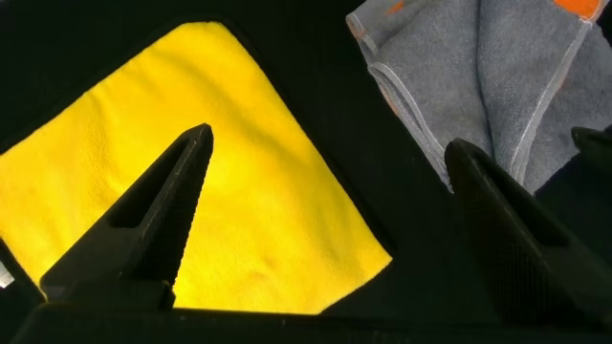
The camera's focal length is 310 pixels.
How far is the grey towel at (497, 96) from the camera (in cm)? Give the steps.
Physical size ≈ 16.9 cm
Opposite edges: (384, 96), (604, 96)
Size in the image = 604 − 384 = 220 px
Distance = focal length × physical size ÷ size in the image = 310 × 16.9 ÷ 220 = 23.8 cm
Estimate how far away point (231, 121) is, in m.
0.264
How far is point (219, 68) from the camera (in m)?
0.266
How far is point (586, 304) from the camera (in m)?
0.061
